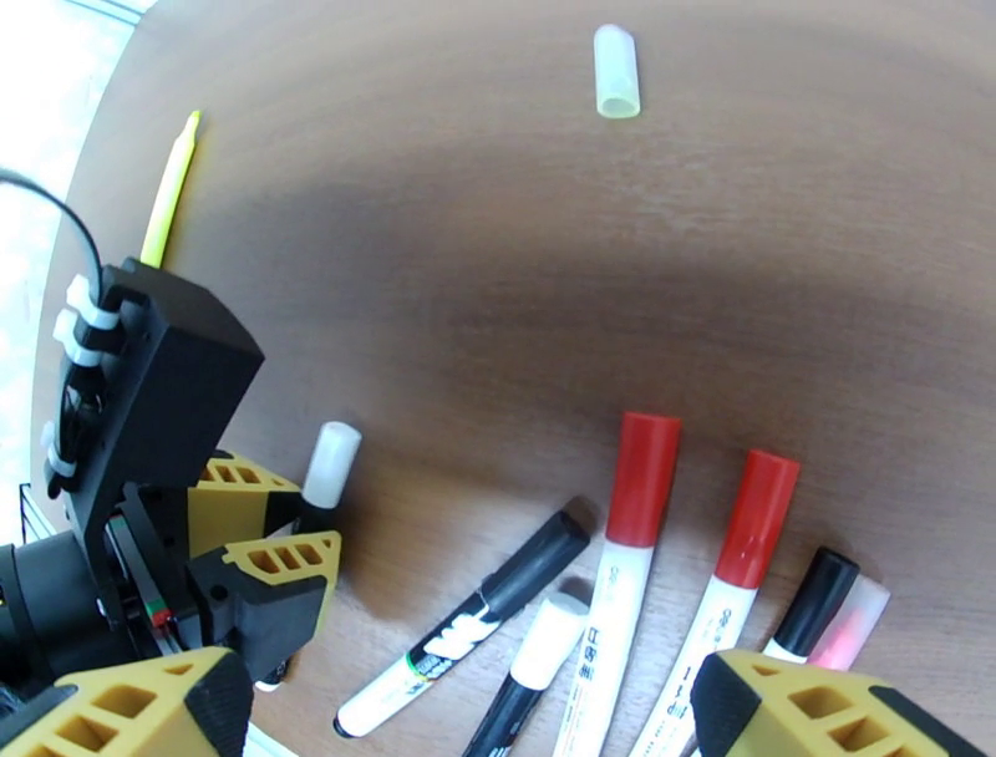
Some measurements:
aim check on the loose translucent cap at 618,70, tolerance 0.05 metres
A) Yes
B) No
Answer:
B)
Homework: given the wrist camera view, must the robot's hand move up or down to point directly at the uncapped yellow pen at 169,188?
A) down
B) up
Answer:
B)
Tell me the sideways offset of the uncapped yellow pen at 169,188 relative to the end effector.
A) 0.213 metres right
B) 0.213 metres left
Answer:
B)
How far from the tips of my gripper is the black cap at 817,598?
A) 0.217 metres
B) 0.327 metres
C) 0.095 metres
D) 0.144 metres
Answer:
C)
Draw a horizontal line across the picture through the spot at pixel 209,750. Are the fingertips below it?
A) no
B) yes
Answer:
A)
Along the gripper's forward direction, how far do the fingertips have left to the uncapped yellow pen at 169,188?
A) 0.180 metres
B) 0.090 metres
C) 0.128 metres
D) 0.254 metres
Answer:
D)
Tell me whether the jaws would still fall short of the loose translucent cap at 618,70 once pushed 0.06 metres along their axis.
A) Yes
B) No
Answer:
A)
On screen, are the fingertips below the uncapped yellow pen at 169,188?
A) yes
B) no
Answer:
A)
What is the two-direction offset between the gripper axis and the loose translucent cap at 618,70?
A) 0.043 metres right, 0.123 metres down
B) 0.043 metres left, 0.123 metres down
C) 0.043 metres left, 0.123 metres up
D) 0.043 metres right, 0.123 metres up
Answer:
D)
